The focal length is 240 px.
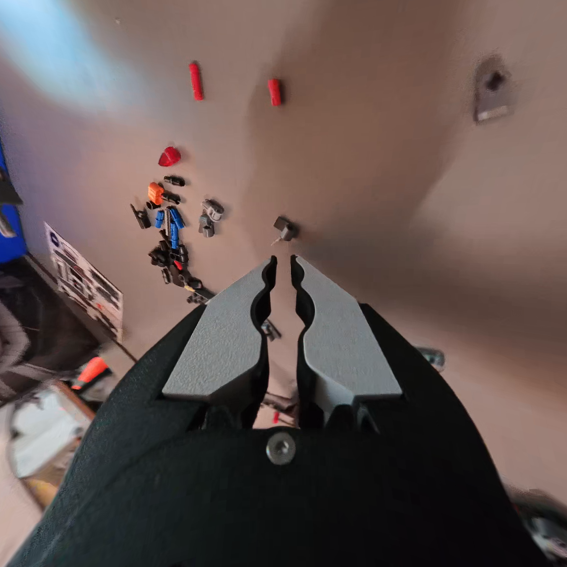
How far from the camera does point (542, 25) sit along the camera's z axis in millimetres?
74

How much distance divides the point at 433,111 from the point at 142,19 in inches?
6.39

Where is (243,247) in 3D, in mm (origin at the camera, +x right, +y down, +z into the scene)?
(-30, -26, 176)

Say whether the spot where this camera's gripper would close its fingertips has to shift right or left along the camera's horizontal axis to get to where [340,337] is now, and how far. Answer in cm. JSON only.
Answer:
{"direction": "right", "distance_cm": 1.9}

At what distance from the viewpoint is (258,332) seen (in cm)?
8.2

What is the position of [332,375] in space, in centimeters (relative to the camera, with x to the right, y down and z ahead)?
(1.4, 2.6, 6.8)

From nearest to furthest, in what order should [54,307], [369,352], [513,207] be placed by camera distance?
1. [369,352]
2. [513,207]
3. [54,307]

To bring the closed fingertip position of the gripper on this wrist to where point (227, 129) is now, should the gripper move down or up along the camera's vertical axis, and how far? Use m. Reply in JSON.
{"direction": "up", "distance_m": 0.074}

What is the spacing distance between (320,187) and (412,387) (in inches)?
4.09

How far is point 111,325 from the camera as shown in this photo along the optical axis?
388mm

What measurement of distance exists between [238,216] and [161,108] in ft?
0.27

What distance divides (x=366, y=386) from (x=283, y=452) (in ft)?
0.09

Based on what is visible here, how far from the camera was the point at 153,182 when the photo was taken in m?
0.19

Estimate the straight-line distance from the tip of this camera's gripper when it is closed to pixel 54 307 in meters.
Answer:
0.52

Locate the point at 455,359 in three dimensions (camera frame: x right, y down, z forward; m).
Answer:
(0.100, 0.044, 0.138)

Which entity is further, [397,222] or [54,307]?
[54,307]

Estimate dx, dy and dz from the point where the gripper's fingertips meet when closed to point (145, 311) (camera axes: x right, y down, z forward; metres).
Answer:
(-0.177, 0.051, 0.153)

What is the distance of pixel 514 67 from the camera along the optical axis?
80 millimetres

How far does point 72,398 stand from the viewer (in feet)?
4.13

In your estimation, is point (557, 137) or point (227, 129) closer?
point (557, 137)

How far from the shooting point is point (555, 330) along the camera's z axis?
0.11 meters

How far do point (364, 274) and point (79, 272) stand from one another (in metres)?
0.41

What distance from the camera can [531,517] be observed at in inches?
6.23

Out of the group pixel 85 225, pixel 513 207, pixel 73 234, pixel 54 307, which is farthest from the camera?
pixel 54 307

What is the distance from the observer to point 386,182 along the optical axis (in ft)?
0.37

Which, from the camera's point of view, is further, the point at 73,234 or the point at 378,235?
the point at 73,234

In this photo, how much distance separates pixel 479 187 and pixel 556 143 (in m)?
0.02
